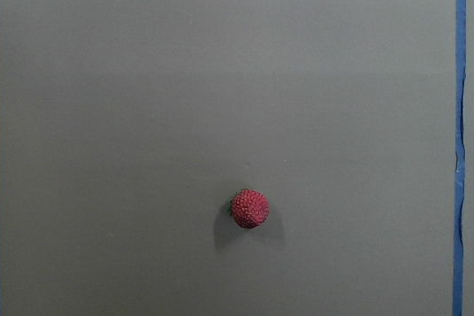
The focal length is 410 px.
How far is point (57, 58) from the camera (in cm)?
32.5
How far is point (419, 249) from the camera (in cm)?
36.8
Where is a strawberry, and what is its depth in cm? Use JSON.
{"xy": [248, 209], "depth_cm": 31.7}
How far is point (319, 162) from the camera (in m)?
0.354
